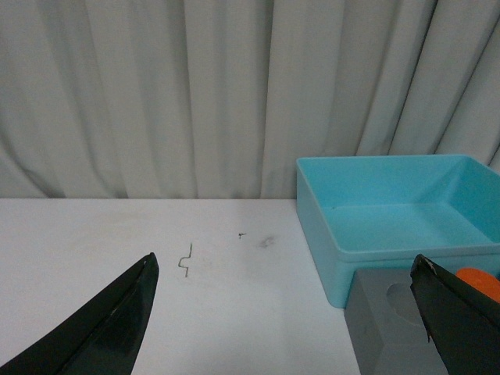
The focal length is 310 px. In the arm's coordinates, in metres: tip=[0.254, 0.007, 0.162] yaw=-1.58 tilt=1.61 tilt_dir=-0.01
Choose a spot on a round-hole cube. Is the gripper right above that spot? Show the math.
Round-hole cube: at (382, 329)
Where the gripper would land: below the picture
Gap right in the picture ≈ 0.116 m
Gap up in the picture ≈ 0.108 m
Picture right, in the arm's axes = (cos(yaw), sin(yaw)) = (cos(-1.58), sin(-1.58)) = (-0.009, -1.000)
Picture up, in the arm's axes = (-sin(yaw), cos(yaw)) = (1.000, -0.009)
Move = gap right * picture right + gap up * picture up = 0.116 * (-0.009, -1.000) + 0.108 * (1.000, -0.009) = (0.107, -0.117) m
Target = tip + move = (0.254, 0.007) + (0.107, -0.117) = (0.361, -0.110) m
Length of the move = sqrt(0.107^2 + (-0.117)^2) = 0.159 m
Lined up (within 0.02 m)? 0.159 >= 0.02, so no
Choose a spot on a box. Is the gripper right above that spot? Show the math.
Box: at (329, 233)
Where the gripper would land: below the picture
Gap right in the picture ≈ 0.089 m
Gap up in the picture ≈ 0.220 m
Picture right, in the arm's axes = (cos(yaw), sin(yaw)) = (cos(-1.58), sin(-1.58)) = (-0.009, -1.000)
Picture up, in the arm's axes = (-sin(yaw), cos(yaw)) = (1.000, -0.009)
Move = gap right * picture right + gap up * picture up = 0.089 * (-0.009, -1.000) + 0.220 * (1.000, -0.009) = (0.219, -0.091) m
Target = tip + move = (0.254, 0.007) + (0.219, -0.091) = (0.473, -0.084) m
Length of the move = sqrt(0.219^2 + (-0.091)^2) = 0.237 m
Lined up (within 0.02 m)? 0.237 >= 0.02, so no
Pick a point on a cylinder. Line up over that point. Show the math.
Cylinder: at (479, 280)
Where the gripper would land: below the picture
Gap right in the picture ≈ 0.240 m
Gap up in the picture ≈ 0.166 m
Picture right, in the arm's axes = (cos(yaw), sin(yaw)) = (cos(-1.58), sin(-1.58)) = (-0.009, -1.000)
Picture up, in the arm's axes = (-sin(yaw), cos(yaw)) = (1.000, -0.009)
Move = gap right * picture right + gap up * picture up = 0.240 * (-0.009, -1.000) + 0.166 * (1.000, -0.009) = (0.164, -0.241) m
Target = tip + move = (0.254, 0.007) + (0.164, -0.241) = (0.418, -0.234) m
Length of the move = sqrt(0.164^2 + (-0.241)^2) = 0.292 m
Already lined up (within 0.02 m)? 0.292 >= 0.02, so no
